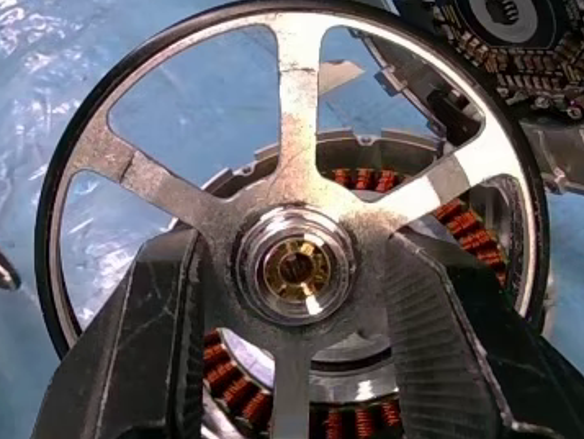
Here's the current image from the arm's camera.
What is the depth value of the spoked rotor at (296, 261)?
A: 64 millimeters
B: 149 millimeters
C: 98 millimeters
C
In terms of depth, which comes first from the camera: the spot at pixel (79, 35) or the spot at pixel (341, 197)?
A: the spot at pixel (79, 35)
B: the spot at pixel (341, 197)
B
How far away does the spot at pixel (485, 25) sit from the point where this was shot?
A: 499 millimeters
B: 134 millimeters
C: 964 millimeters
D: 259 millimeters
B
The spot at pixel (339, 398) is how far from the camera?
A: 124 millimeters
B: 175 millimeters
A
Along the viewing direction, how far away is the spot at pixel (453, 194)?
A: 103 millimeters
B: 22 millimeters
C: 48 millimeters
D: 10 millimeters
A
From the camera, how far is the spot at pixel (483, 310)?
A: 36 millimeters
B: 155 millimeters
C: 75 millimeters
C
